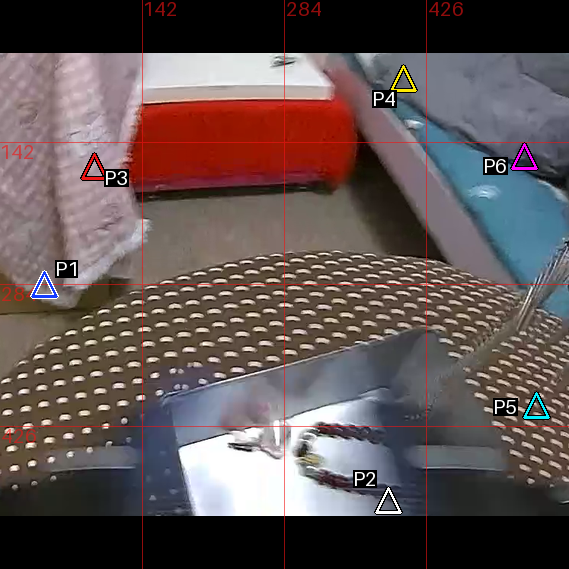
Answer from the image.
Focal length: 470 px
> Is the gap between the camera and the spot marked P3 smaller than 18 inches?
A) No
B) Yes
A) No
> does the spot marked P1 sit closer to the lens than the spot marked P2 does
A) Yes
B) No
B) No
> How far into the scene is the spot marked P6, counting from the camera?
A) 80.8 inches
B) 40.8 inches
B) 40.8 inches
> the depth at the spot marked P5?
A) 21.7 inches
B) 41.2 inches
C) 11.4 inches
C) 11.4 inches
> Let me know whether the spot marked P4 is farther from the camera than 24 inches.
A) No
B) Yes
B) Yes
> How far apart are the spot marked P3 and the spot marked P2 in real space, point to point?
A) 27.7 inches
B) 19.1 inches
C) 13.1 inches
A) 27.7 inches
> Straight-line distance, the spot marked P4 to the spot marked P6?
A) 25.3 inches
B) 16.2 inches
B) 16.2 inches
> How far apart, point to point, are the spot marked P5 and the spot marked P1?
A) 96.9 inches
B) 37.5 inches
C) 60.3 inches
B) 37.5 inches
